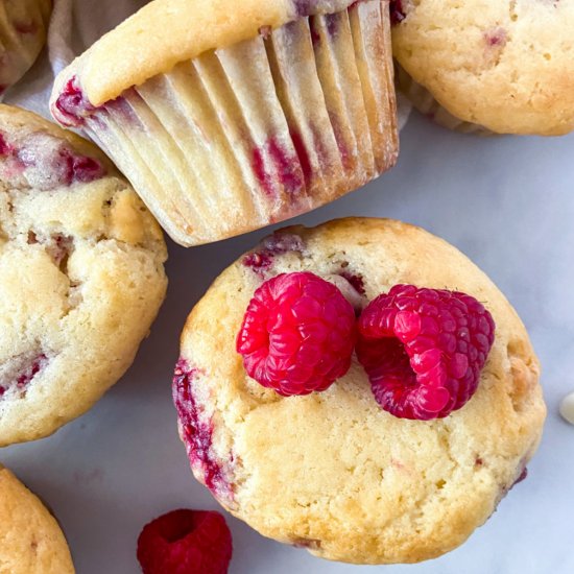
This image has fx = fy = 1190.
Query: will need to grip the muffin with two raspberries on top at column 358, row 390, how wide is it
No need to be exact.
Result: 0.07 metres
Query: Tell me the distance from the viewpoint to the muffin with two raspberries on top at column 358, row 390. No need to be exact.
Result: 0.23 metres
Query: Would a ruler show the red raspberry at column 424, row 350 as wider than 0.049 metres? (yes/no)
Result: No
